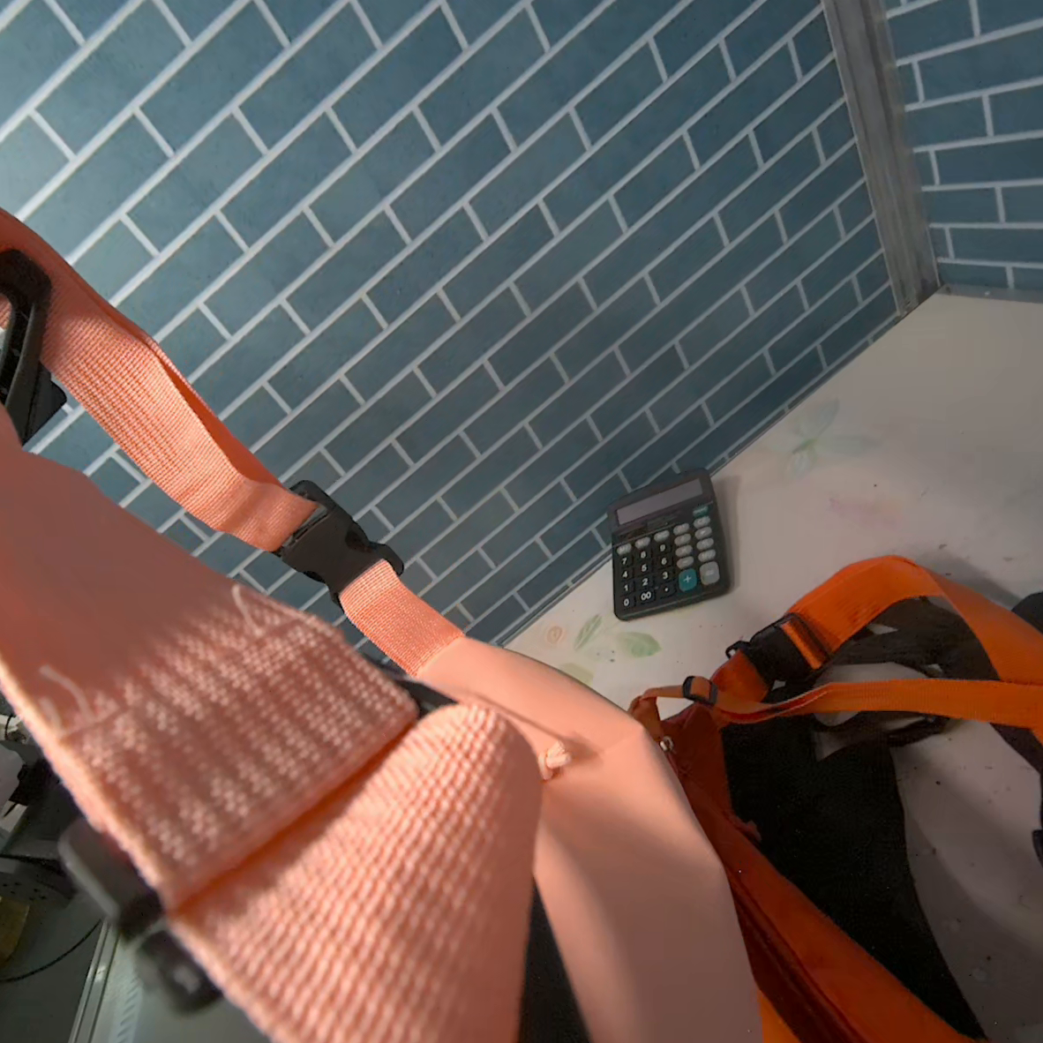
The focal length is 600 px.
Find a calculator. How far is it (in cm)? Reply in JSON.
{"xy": [669, 535], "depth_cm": 62.5}
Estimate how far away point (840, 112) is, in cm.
61.1
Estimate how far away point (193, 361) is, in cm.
55.9
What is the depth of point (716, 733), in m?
0.45
